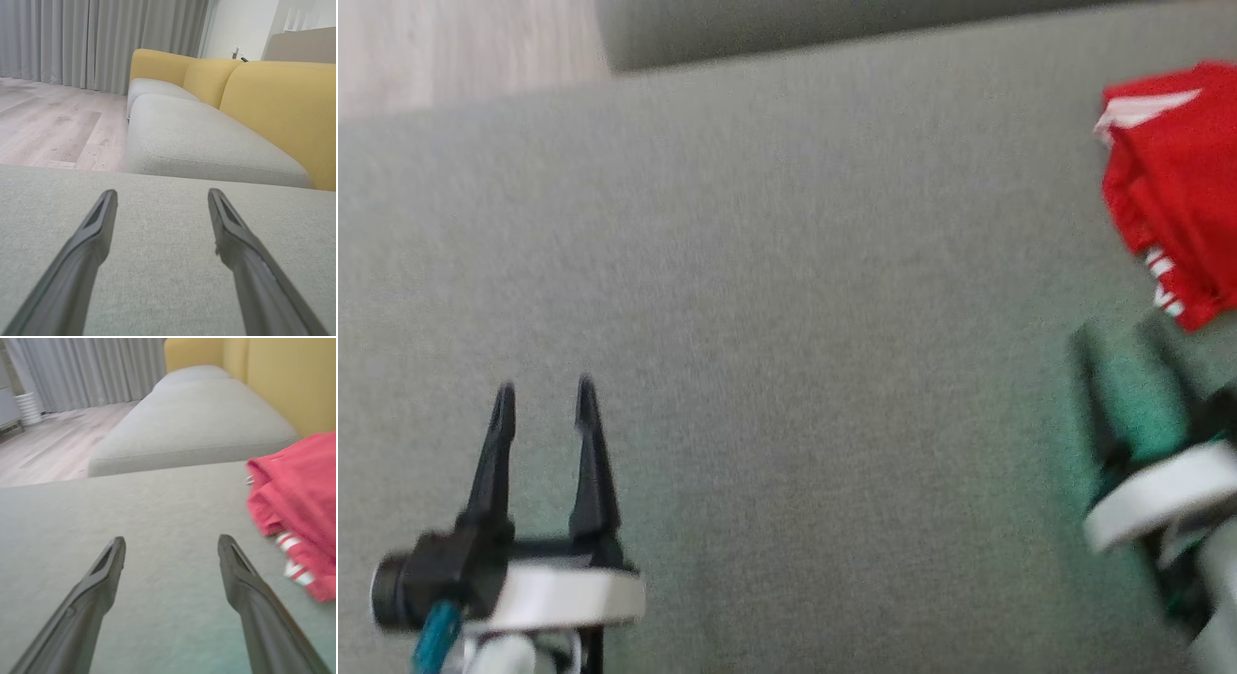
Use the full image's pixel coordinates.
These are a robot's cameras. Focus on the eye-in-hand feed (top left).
* **greater camera distance (the yellow backrest located at (333, 116), the spot at pixel (190, 26)):** The spot at pixel (190, 26).
* **depth reading for the spot at pixel (114, 85):** 3430 mm.
* **the spot at pixel (156, 204) minus the spot at pixel (166, 314) depth:** 137 mm.
* **the spot at pixel (30, 171) z distance from camera:** 342 mm.
* **depth at the spot at pixel (252, 38):** 1902 mm.
* **distance between the spot at pixel (166, 314) and the yellow backrest located at (333, 116):** 812 mm.
* **depth of the spot at pixel (213, 260):** 226 mm.
